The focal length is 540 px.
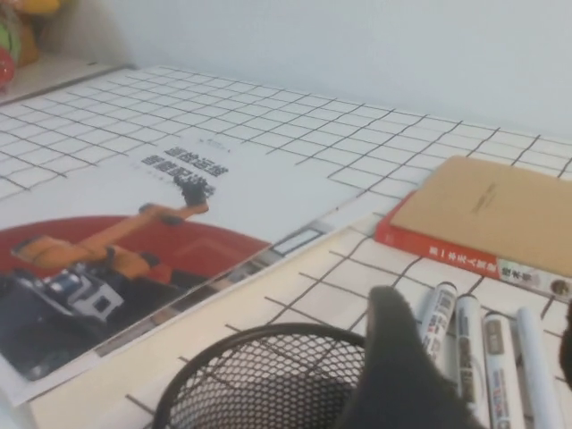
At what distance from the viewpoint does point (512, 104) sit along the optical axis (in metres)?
0.68

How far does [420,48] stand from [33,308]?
23.26 inches

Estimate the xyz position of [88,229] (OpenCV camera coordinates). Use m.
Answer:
(-0.141, 0.006, 0.404)

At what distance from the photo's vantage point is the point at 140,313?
31.9cm

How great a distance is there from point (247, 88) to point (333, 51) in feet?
0.53

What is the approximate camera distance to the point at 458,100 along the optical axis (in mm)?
722

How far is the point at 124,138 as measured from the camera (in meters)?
0.69

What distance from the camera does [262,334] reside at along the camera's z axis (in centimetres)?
20.9

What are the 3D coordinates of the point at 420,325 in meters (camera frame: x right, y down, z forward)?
(0.091, 0.068, 0.348)

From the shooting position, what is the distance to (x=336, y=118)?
0.74 meters

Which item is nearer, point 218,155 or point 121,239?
point 121,239

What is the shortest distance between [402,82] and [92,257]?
53.7 centimetres

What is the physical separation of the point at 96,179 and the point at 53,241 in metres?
0.10

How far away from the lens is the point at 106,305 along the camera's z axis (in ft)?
1.07

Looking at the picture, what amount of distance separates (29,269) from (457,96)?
574mm

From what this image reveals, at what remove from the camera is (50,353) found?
0.29m

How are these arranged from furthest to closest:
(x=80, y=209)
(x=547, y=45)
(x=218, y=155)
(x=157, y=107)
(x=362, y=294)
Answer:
(x=157, y=107) > (x=547, y=45) > (x=218, y=155) > (x=80, y=209) > (x=362, y=294)

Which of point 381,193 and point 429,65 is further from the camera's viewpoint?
point 429,65

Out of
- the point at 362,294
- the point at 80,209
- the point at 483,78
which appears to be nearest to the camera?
the point at 362,294

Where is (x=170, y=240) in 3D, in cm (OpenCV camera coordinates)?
(-7.8, 1.5, 38.8)

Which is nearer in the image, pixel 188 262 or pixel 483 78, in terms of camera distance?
pixel 188 262

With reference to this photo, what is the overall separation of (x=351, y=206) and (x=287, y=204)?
0.05 meters

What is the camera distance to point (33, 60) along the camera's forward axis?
45.26 inches
